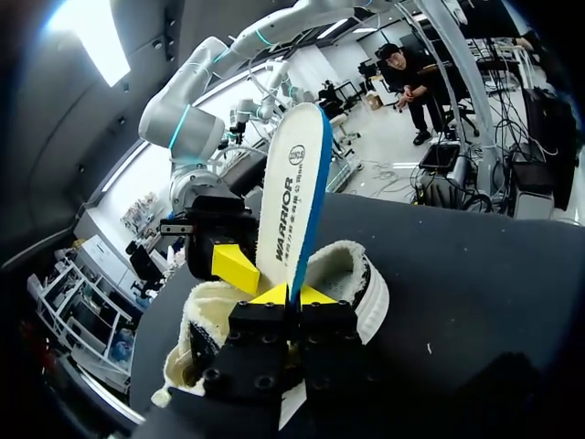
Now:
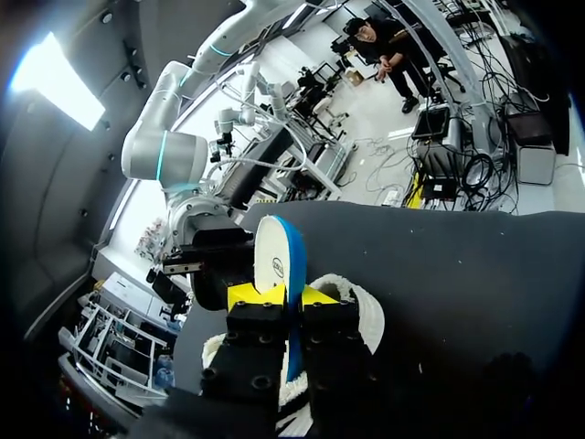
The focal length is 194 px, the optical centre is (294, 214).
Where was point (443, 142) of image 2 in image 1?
[448, 175]
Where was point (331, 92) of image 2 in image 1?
[348, 111]
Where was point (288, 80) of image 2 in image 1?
[309, 89]
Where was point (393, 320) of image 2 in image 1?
[398, 300]
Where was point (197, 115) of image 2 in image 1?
[216, 100]
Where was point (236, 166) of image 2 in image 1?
[242, 157]
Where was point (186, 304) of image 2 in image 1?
[161, 282]
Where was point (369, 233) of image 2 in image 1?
[377, 222]
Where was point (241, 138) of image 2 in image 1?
[254, 132]
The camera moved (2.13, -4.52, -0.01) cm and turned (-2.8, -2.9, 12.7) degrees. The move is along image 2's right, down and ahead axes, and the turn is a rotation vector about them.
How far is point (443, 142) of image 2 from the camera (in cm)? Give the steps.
Same point in image 1: (448, 175)
Lens distortion: too large to triangulate
Estimated depth ≈ 63.8 cm
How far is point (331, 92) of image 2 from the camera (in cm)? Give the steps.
Same point in image 1: (348, 111)
Lens distortion: too large to triangulate
Estimated depth ≈ 421.9 cm
